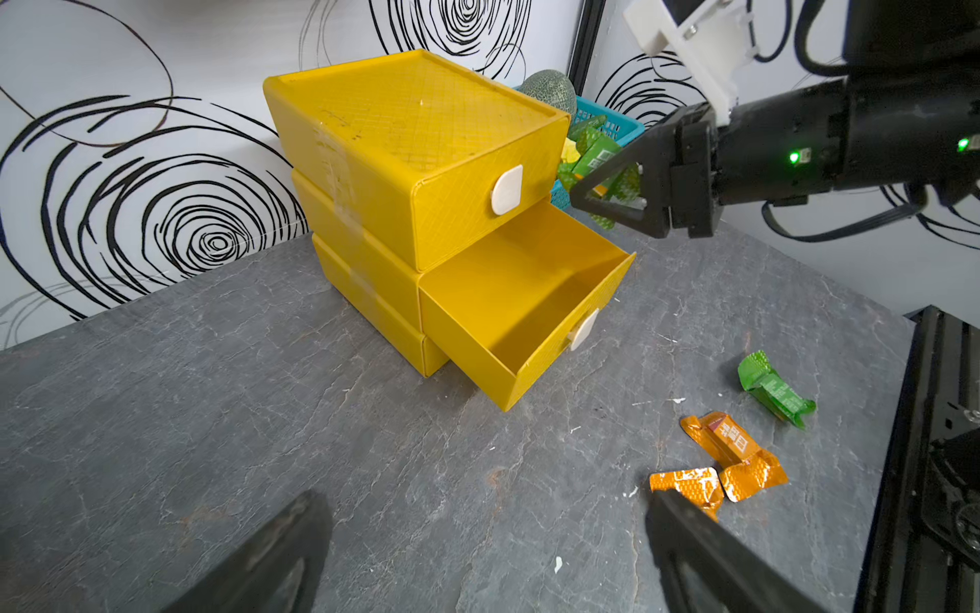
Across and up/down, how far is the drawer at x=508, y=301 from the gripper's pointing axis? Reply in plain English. The alignment correction needed for the drawer at x=508, y=301 in the gripper frame is 2.4 cm to the right and 6.7 cm down.
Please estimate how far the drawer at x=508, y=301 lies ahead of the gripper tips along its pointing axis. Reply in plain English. The approach depth from the fingertips to the drawer at x=508, y=301 is about 26.2 cm.
